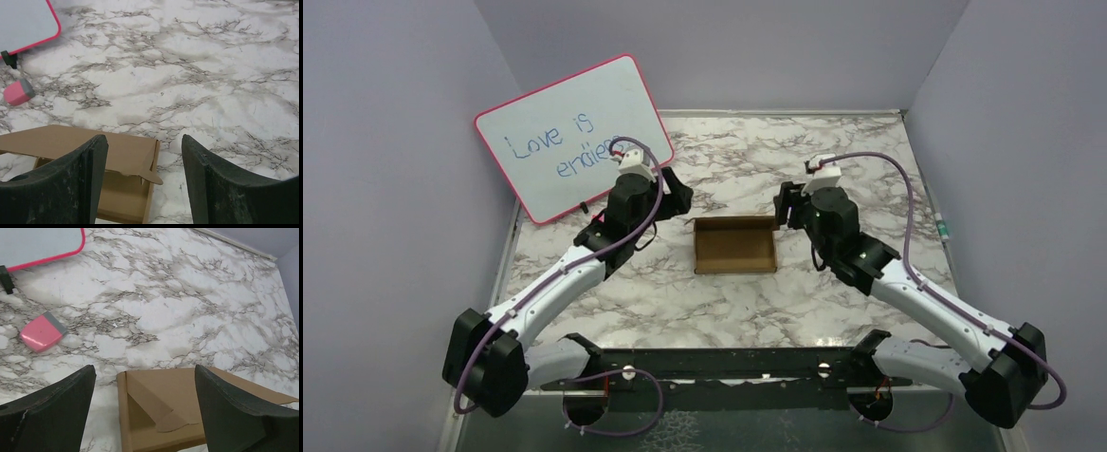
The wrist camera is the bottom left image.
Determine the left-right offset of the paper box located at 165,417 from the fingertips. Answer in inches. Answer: 0.7 inches right, approximately.
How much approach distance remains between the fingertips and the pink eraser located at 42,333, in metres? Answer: Estimated 0.115 metres.
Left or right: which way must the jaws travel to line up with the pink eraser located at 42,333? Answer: Looks like left.
